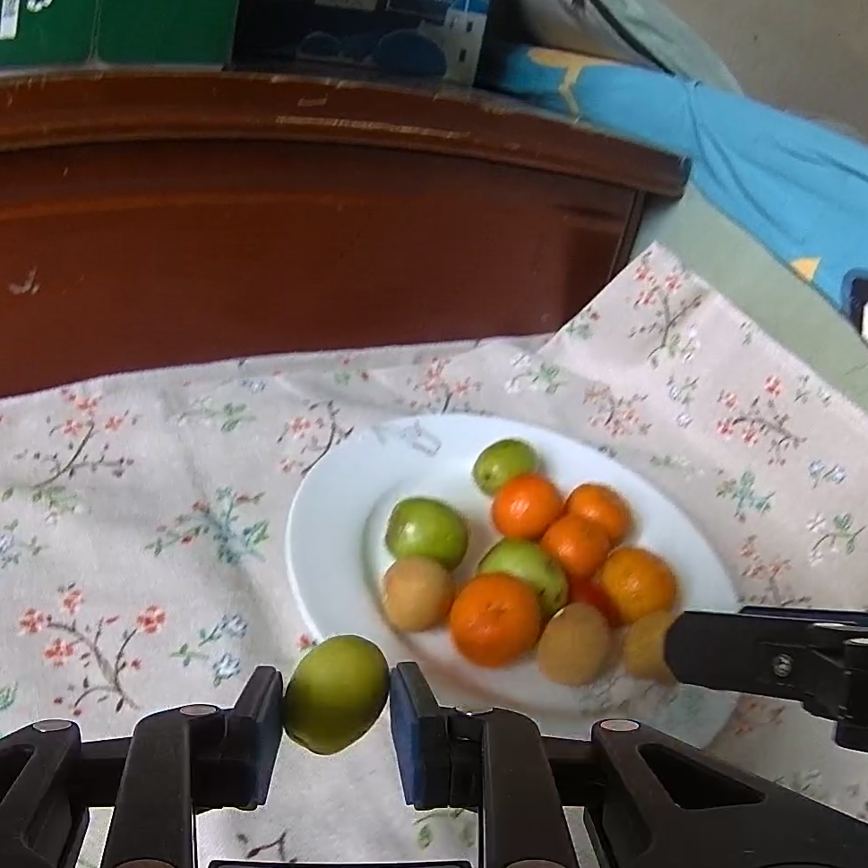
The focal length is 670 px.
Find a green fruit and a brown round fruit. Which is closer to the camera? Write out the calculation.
Green fruit: at (338, 687), depth ≈ 14.4 cm
Brown round fruit: at (417, 590), depth ≈ 23.1 cm
Depths: 14.4 < 23.1
Closer: green fruit
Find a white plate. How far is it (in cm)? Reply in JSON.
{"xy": [338, 558], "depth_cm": 25.7}
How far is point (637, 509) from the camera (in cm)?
31.4
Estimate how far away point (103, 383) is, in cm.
32.1
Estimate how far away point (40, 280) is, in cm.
27.5
